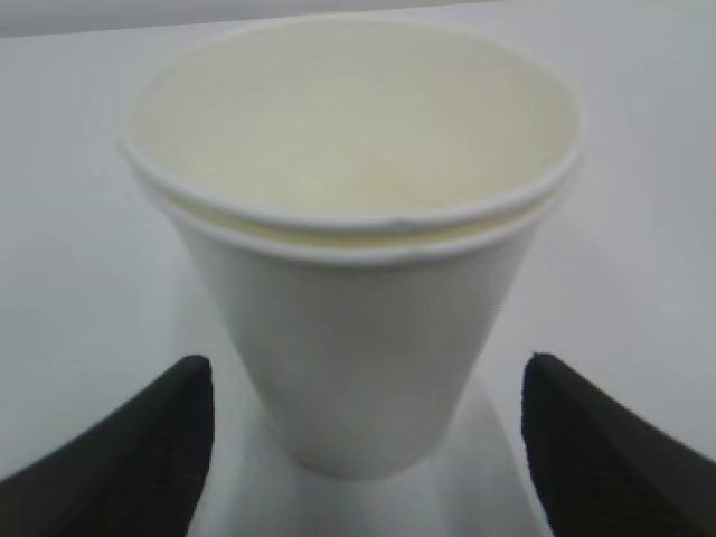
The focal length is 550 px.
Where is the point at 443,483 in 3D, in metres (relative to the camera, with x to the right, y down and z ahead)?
(0.019, 0.053, 0.126)

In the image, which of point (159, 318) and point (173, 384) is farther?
point (159, 318)

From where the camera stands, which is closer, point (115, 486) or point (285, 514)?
point (115, 486)

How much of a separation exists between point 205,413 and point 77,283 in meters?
0.085

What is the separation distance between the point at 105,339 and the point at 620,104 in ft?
0.791

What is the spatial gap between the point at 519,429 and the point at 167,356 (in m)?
0.095

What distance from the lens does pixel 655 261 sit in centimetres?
18.1

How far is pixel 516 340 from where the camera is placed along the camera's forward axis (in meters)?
0.157

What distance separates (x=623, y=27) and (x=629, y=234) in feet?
0.667

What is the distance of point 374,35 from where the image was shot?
12.1 centimetres

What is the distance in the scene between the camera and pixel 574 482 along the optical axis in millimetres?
94

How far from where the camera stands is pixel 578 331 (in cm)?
15.9

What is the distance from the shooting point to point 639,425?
8.7 centimetres

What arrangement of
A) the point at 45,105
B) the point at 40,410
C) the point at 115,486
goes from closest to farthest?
1. the point at 115,486
2. the point at 40,410
3. the point at 45,105

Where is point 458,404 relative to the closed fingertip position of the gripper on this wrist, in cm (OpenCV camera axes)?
(2.3, 0.8, 2.0)

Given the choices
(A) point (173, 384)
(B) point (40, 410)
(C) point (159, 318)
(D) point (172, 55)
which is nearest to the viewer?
(A) point (173, 384)

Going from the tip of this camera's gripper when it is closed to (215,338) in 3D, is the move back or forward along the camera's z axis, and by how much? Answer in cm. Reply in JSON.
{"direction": "forward", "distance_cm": 3.6}

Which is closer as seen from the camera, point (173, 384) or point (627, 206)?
point (173, 384)

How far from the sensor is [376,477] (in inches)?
4.93

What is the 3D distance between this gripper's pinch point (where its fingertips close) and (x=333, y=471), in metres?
0.021

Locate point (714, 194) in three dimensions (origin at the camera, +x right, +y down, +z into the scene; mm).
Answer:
(133, -21, 208)

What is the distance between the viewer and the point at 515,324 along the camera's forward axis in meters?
0.161

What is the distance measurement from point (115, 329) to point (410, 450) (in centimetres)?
9.1

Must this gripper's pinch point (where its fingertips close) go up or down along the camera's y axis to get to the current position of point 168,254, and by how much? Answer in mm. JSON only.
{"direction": "up", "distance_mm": 30}

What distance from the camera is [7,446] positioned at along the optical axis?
13.2cm

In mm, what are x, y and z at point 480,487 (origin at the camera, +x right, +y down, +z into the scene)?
(28, 54, 125)

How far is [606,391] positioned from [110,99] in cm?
24.7
